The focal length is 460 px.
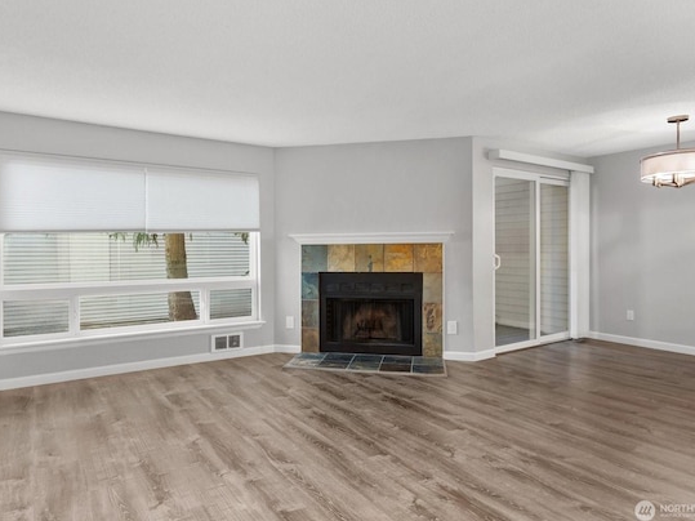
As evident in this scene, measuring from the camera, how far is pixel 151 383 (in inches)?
157

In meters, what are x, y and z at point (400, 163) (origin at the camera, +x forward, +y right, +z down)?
(5.00, 0.56, -1.05)

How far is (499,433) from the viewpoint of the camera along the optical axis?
3.01 metres

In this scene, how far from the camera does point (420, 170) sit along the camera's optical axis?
497cm

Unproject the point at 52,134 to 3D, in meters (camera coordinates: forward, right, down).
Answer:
(3.90, -2.57, -1.09)

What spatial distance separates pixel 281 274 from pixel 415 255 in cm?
150

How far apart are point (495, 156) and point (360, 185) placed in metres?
1.43

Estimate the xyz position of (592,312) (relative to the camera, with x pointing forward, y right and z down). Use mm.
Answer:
(6179, 3163, 675)

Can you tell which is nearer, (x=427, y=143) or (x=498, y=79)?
(x=498, y=79)

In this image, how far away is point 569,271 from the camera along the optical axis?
241 inches

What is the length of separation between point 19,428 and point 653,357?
230 inches

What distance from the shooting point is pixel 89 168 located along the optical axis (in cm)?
409

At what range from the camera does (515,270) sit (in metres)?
5.40

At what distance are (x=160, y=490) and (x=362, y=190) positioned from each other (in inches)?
140

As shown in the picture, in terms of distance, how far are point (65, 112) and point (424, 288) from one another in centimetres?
373

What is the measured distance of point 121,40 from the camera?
8.15 feet

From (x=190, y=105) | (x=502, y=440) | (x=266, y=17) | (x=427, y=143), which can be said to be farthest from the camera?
(x=427, y=143)

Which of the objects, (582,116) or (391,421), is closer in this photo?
(391,421)

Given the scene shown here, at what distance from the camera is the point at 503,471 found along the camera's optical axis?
2.51 m

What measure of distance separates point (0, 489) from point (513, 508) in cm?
249

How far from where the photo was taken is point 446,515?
2.10 metres

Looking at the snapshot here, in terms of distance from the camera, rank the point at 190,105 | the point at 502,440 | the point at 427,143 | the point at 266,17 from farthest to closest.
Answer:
1. the point at 427,143
2. the point at 190,105
3. the point at 502,440
4. the point at 266,17
